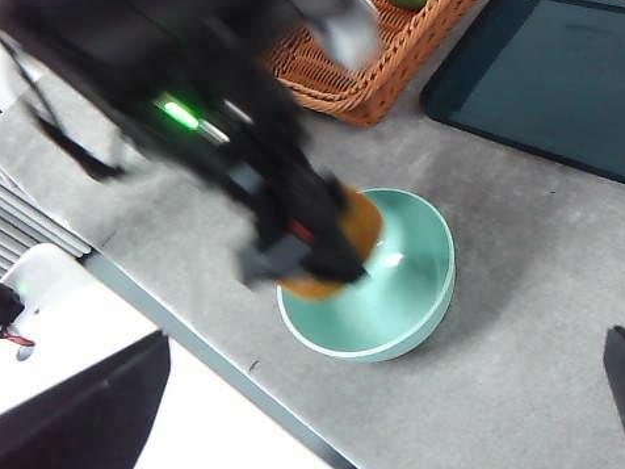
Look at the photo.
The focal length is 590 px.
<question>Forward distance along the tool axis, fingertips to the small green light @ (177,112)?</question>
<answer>13.1 centimetres.</answer>
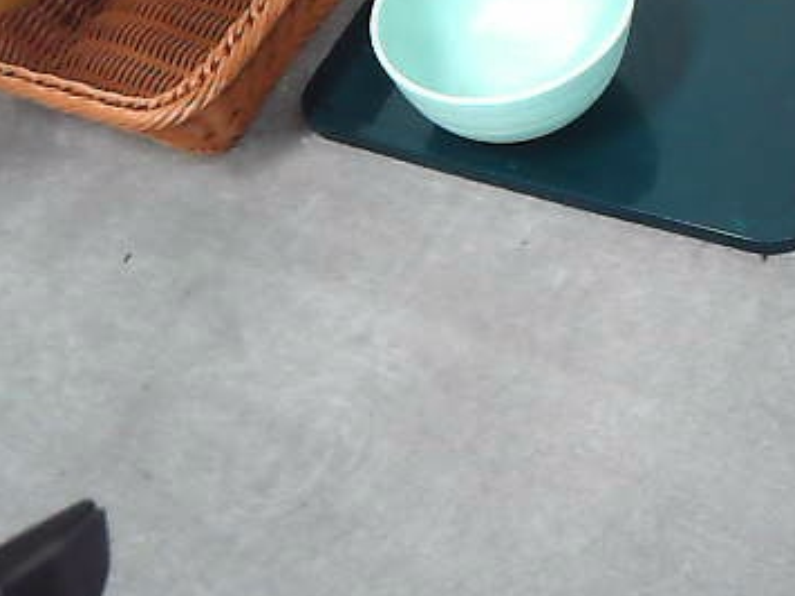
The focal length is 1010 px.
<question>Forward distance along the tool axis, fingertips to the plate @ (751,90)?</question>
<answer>36.5 centimetres.</answer>
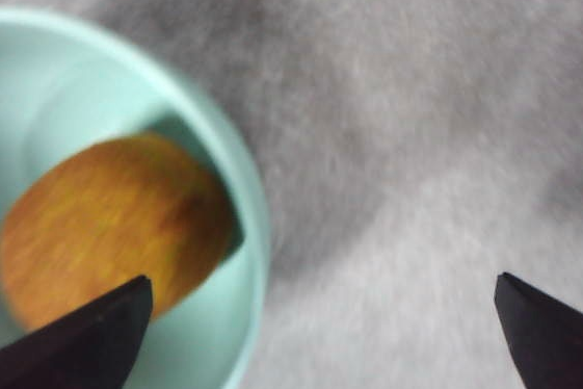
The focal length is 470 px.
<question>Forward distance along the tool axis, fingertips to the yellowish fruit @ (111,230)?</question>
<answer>0.7 centimetres.</answer>
